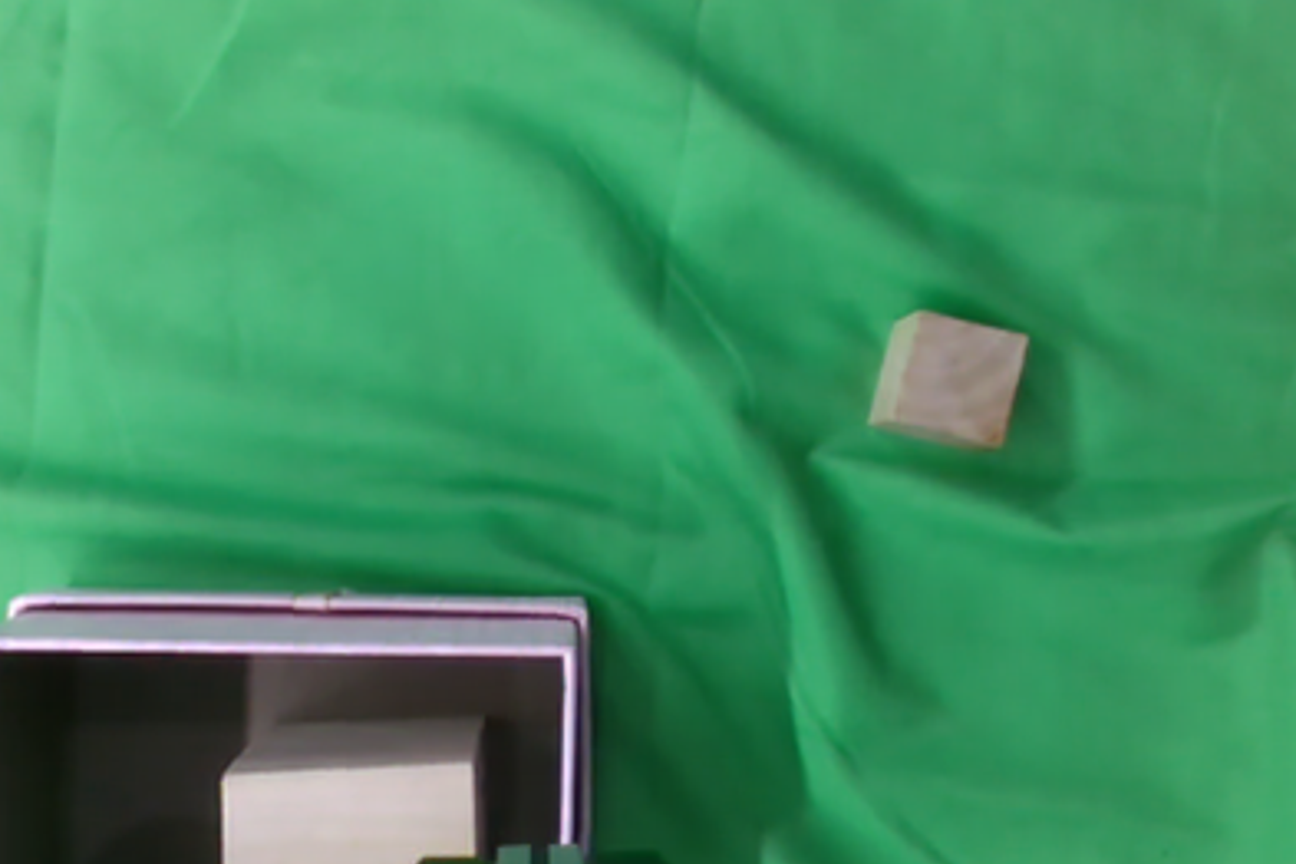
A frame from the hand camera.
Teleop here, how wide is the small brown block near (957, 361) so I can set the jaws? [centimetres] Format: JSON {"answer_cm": 3.6}
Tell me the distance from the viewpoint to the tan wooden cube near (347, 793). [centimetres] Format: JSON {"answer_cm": 35.9}
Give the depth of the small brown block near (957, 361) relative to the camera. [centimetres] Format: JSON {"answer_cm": 39.9}
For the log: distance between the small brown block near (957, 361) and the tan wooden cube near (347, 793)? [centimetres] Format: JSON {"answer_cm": 19.4}
